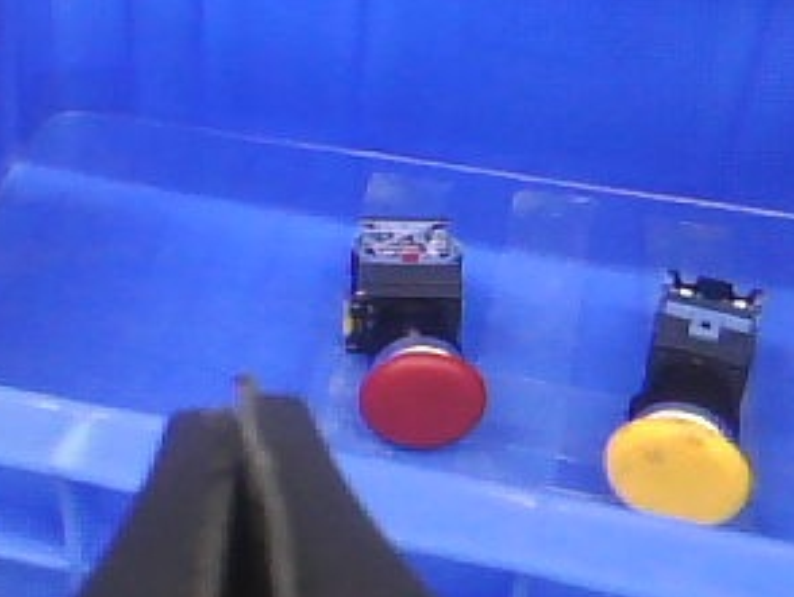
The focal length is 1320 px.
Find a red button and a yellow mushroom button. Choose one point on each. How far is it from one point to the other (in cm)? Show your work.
Red button: pixel (422, 393), depth ~ 37.9 cm
Yellow mushroom button: pixel (673, 465), depth ~ 35.4 cm
Gap across the image ~ 6.5 cm
Depth gap = 37.9 - 35.4 = 2.5 cm
Distance = sqrt(gap across the image**2 + depth gap**2) = sqrt(6.5**2 + 2.5**2) = 7.0 cm
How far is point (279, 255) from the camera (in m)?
0.460
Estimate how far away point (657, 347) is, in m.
0.383
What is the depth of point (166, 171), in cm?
49.8
